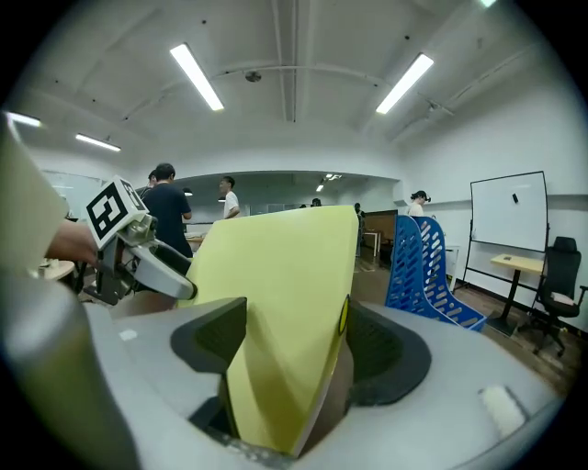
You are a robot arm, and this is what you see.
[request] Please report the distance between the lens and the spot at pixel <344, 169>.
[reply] about 281.3 cm
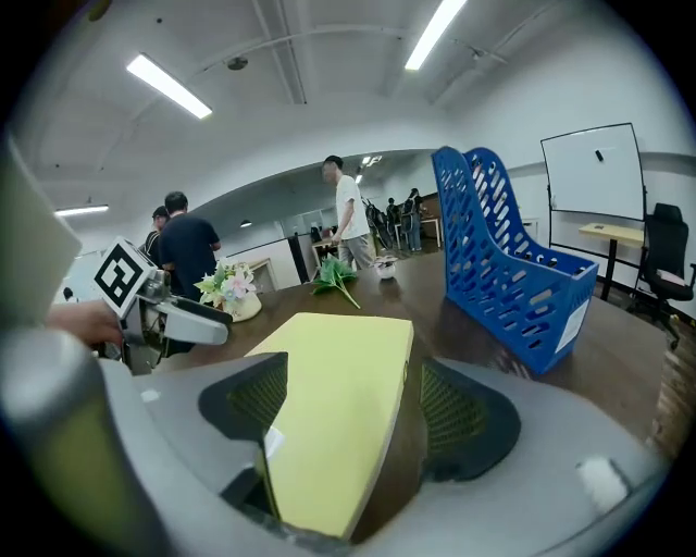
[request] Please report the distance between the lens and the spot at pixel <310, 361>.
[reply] about 19.8 cm
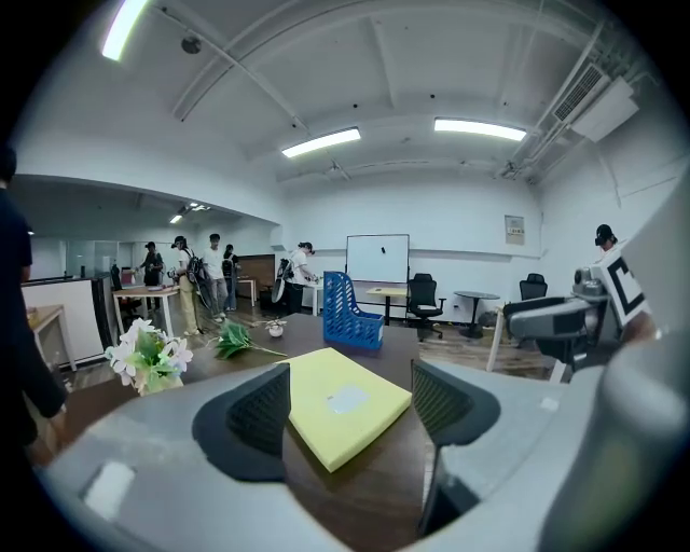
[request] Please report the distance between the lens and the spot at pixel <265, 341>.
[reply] about 63.8 cm
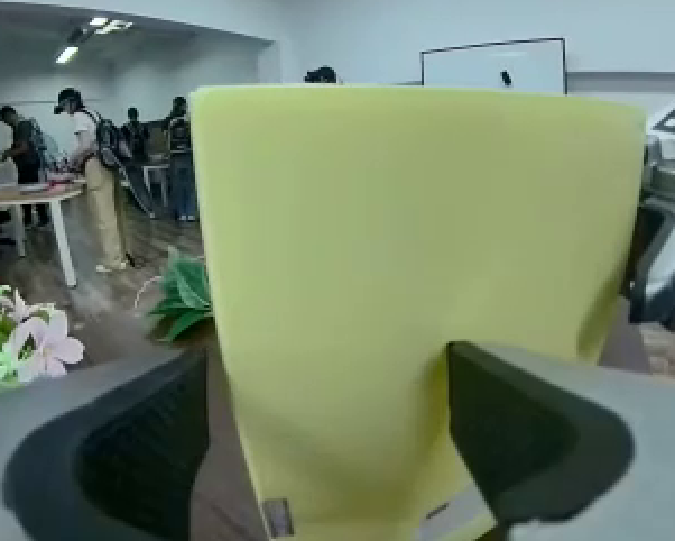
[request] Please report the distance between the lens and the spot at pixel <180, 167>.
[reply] about 359.9 cm
